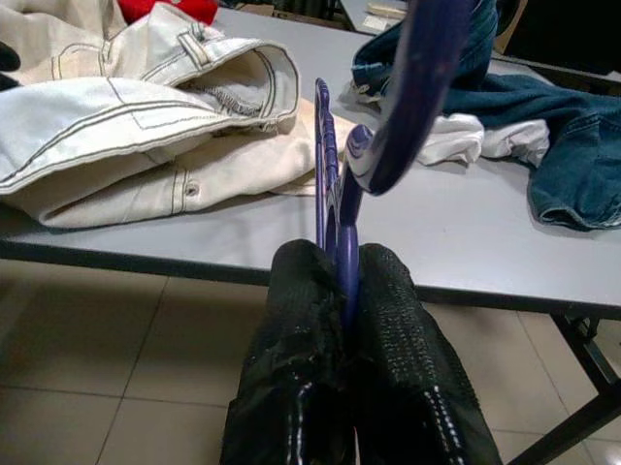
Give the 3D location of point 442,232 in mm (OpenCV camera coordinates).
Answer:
(106, 8, 310)

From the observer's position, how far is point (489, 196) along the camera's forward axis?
0.368 metres

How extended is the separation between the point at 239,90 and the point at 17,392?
35.05 inches

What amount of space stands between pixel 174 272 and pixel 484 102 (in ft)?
1.212

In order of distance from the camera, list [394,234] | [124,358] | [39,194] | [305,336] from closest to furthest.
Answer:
[305,336] < [39,194] < [394,234] < [124,358]

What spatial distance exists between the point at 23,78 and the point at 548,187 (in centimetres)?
47.6

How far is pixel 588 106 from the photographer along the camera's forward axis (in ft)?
1.274

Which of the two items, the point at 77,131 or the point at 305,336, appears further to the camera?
the point at 77,131

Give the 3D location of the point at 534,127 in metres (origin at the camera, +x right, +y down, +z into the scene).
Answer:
(0.240, -0.102, 0.413)

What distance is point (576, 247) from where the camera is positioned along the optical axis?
12.88 inches

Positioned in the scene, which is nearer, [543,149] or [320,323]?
[320,323]

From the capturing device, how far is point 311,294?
0.068 metres

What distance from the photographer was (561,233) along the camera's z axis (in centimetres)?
33.9

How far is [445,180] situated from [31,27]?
1.317 ft

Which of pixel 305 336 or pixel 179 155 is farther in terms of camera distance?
pixel 179 155

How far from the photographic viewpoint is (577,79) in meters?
0.919

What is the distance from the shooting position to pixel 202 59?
0.309 metres

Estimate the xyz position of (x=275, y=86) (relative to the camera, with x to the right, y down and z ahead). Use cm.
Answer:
(-3.1, -12.0, 34.2)

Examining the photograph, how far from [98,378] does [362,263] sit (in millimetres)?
999

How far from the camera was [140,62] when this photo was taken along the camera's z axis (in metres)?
0.328

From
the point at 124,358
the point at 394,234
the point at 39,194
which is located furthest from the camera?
the point at 124,358

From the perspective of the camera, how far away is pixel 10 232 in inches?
8.89

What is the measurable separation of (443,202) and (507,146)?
143 mm
